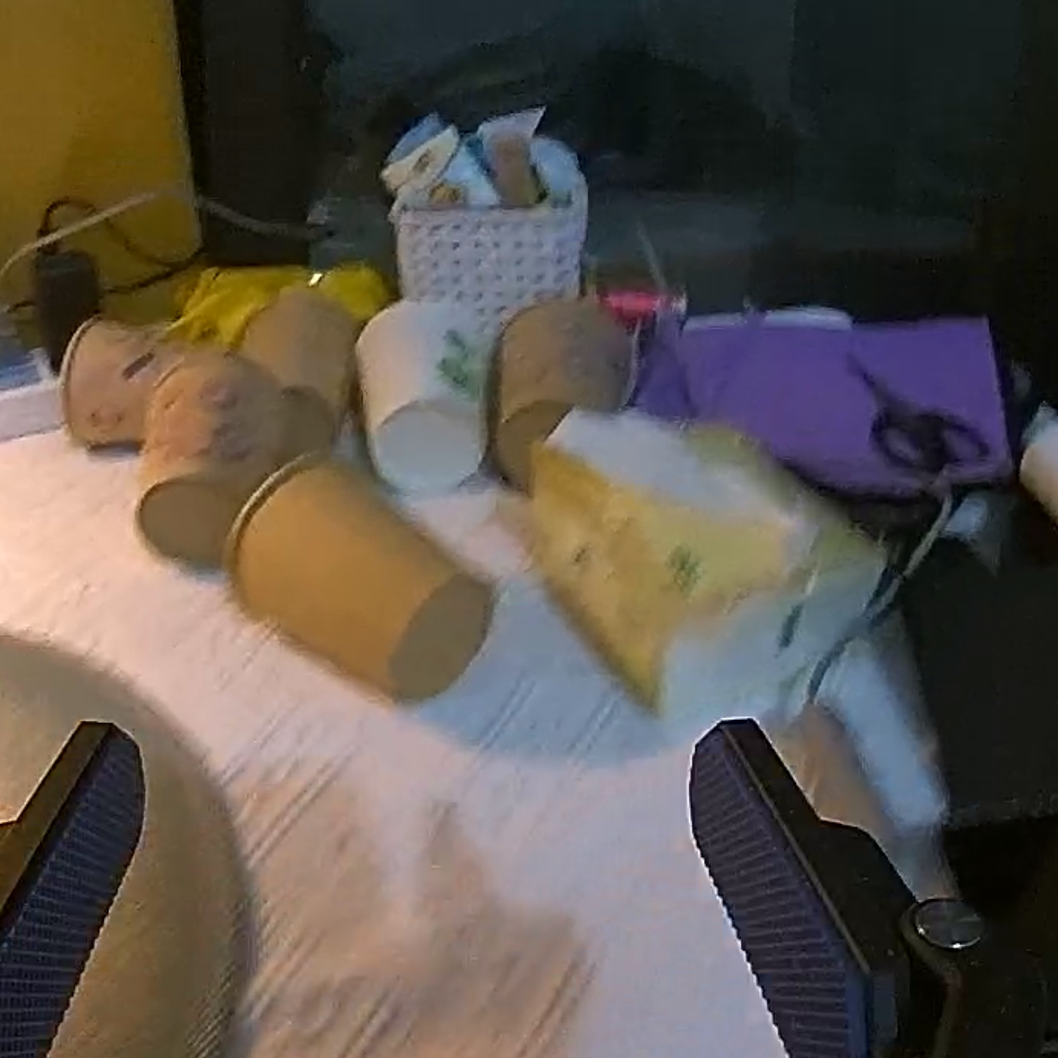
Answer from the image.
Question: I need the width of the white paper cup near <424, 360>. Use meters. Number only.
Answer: 0.059

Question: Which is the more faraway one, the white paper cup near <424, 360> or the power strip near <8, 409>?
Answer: power strip

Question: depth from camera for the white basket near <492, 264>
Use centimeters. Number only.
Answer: 49.0

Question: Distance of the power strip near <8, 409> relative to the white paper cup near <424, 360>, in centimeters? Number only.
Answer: 25.7

